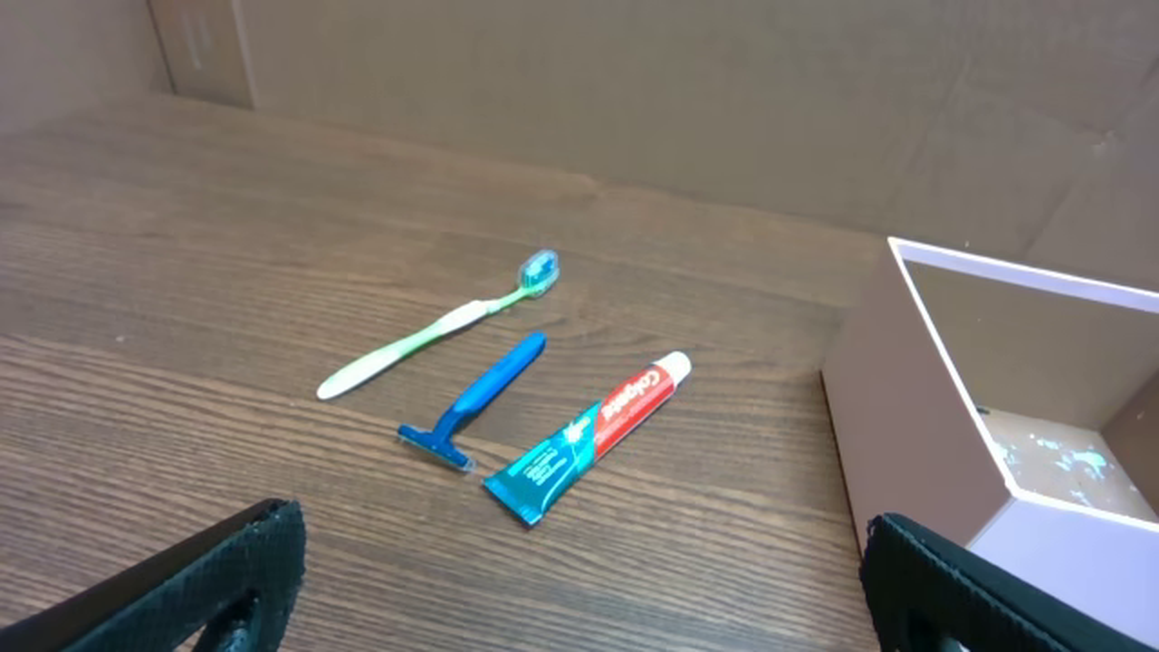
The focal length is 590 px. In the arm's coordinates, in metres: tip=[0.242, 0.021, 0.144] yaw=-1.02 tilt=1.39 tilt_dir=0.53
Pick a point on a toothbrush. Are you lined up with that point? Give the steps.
Toothbrush: at (540, 268)
Going straight down, the gripper lands: below the image
Error right in the image ≈ -0.011 m
Error up in the image ≈ 0.301 m
Image right, in the arm's axes = (cos(yaw), sin(yaw)) = (cos(-1.02), sin(-1.02)) = (0.523, -0.852)
Image up, in the arm's axes = (-sin(yaw), cos(yaw)) = (0.852, 0.523)
Move = error right × image right + error up × image up = -0.011 × (0.523, -0.852) + 0.301 × (0.852, 0.523) = (0.251, 0.167) m
New position = tip + move = (0.242, 0.021) + (0.251, 0.167) = (0.493, 0.188) m
Distance to move = √(0.251² + 0.167²) = 0.301 m
Lined up (within 0.02 m)? 0.301 ≥ 0.02, so no
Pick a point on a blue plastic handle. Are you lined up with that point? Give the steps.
Blue plastic handle: at (509, 368)
Going straight down, the gripper lands: below the image
Error right in the image ≈ -0.021 m
Error up in the image ≈ 0.199 m
Image right, in the arm's axes = (cos(yaw), sin(yaw)) = (cos(-1.02), sin(-1.02)) = (0.523, -0.852)
Image up, in the arm's axes = (-sin(yaw), cos(yaw)) = (0.852, 0.523)
Move = error right × image right + error up × image up = -0.021 × (0.523, -0.852) + 0.199 × (0.852, 0.523) = (0.159, 0.122) m
New position = tip + move = (0.242, 0.021) + (0.159, 0.122) = (0.401, 0.143) m
Distance to move = √(0.159² + 0.122²) = 0.200 m
Lined up (within 0.02 m)? 0.200 ≥ 0.02, so no
